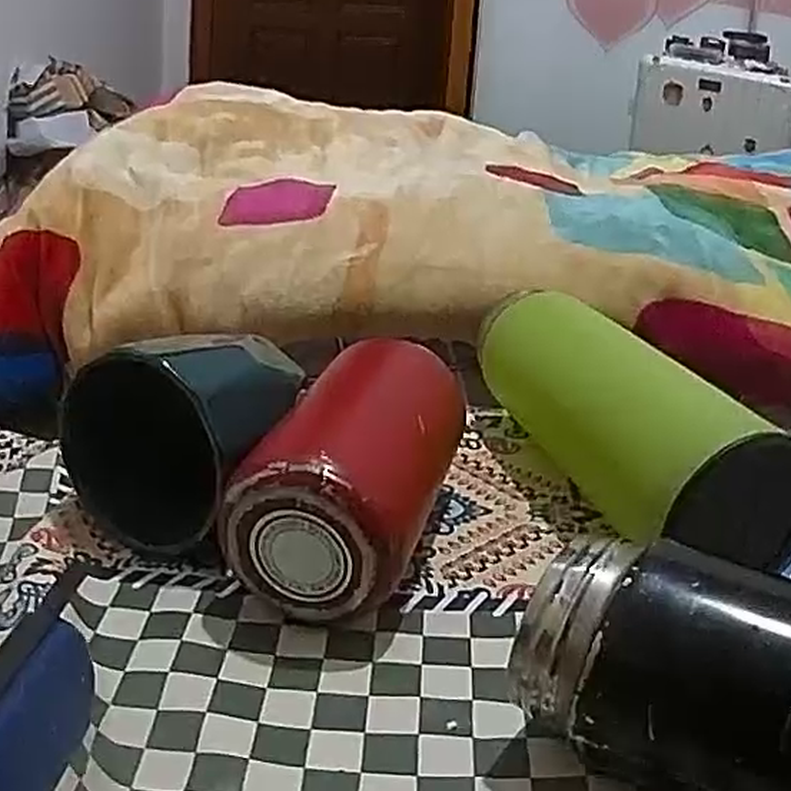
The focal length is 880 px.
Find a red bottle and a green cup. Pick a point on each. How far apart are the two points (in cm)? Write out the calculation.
Red bottle: at (326, 505), depth: about 24.5 cm
Green cup: at (652, 439), depth: about 28.8 cm
Gap in the image plane: about 10.3 cm
Depth gap = 28.8 - 24.5 = 4.3 cm
Straight-line distance = sqrt(gap in the image plane^2 + depth gap^2) = sqrt(10.3^2 + 4.3^2) = 11.2 cm
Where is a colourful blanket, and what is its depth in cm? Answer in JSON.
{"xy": [231, 208], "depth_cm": 69.5}
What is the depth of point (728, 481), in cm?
26.8
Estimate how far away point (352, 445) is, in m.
0.265
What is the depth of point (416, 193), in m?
0.687
